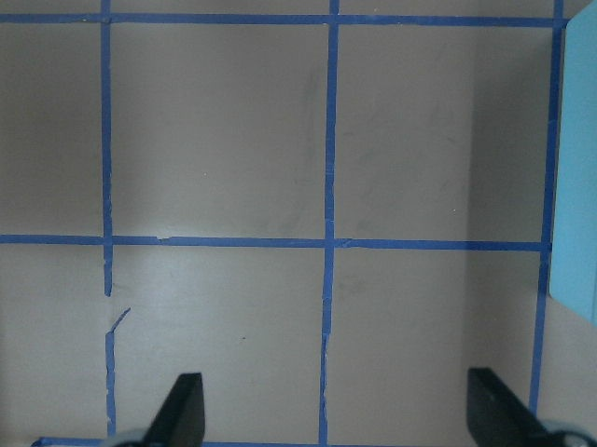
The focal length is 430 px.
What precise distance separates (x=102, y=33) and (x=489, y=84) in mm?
422

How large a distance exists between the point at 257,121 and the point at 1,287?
0.35 meters

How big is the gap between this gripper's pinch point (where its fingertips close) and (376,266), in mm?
334

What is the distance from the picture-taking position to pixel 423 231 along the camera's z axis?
482mm

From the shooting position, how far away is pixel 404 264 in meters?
0.48

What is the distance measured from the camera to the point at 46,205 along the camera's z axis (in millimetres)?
481

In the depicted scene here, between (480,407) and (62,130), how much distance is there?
49.3 centimetres

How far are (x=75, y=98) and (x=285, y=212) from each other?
26.2 centimetres

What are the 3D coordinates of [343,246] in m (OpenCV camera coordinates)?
(0.044, 0.029, 0.484)

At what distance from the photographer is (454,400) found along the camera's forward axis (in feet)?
1.64

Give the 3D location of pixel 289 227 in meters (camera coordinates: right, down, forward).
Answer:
(-0.016, 0.008, 0.482)

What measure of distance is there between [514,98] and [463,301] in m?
0.23

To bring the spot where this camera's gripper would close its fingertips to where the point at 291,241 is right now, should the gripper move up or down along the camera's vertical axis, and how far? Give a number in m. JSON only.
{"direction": "up", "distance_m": 0.036}

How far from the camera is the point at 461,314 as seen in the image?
19.30 inches

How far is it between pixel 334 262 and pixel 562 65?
12.87 inches

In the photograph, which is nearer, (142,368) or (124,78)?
(124,78)

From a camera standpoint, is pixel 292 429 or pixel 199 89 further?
pixel 292 429

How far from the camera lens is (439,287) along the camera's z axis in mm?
487

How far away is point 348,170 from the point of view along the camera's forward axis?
476mm

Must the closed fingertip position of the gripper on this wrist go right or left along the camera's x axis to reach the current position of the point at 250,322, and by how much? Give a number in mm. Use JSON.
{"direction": "left", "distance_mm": 72}

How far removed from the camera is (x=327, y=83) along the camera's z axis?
1.534 ft

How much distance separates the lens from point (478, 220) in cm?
48.0

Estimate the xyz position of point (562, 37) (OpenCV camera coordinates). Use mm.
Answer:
(278, -197, 461)

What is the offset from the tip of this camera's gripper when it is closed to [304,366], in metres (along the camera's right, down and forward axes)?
(-0.010, 0.109, 0.337)
